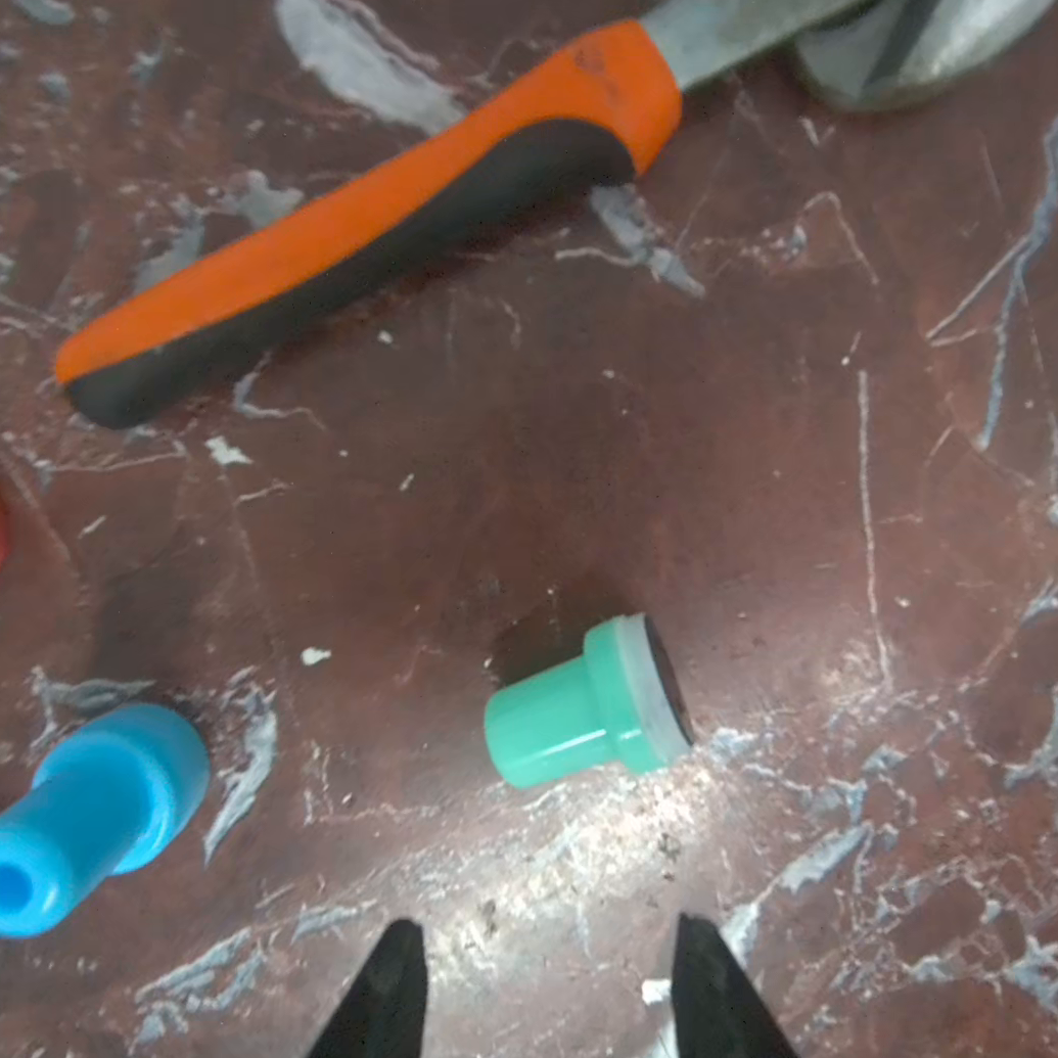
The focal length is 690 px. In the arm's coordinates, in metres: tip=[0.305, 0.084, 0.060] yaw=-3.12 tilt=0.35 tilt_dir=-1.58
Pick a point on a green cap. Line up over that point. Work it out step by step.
Green cap: at (587, 714)
Where the gripper would land: (549, 792)
Gap right in the image ≈ 0.006 m
Gap up in the image ≈ 0.023 m
Image right, in the arm's axes = (cos(yaw), sin(yaw)) = (cos(-3.12), sin(-3.12)) = (-1.000, -0.022)
Image up, in the arm's axes = (-sin(yaw), cos(yaw)) = (0.022, -1.000)
Move = gap right × image right + gap up × image up = 0.006 × (-1.000, -0.022) + 0.023 × (0.022, -1.000) = (-0.005, -0.023) m
Goal = tip + move = (0.305, 0.084) + (-0.005, -0.023) = (0.300, 0.061) m
Length of the move = √((-0.005)² + (-0.023)²) = 0.024 m
Lined up before moving (within 0.02 m)? 0.024 ≥ 0.02, so no
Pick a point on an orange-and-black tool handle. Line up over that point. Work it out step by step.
Orange-and-black tool handle: at (573, 130)
Where the gripper would land: (549, 792)
Gap right in the image ≈ 0.002 m
Gap up in the image ≈ 0.112 m
Image right, in the arm's axes = (cos(yaw), sin(yaw)) = (cos(-3.12), sin(-3.12)) = (-1.000, -0.022)
Image up, in the arm's axes = (-sin(yaw), cos(yaw)) = (0.022, -1.000)
Move = gap right × image right + gap up × image up = 0.002 × (-1.000, -0.022) + 0.112 × (0.022, -1.000) = (0.000, -0.112) m
Goal = tip + move = (0.305, 0.084) + (0.000, -0.112) = (0.305, -0.028) m
Length of the move = √(0.000² + (-0.112)²) = 0.112 m
Lined up before moving (within 0.02 m)? 0.112 ≥ 0.02, so no
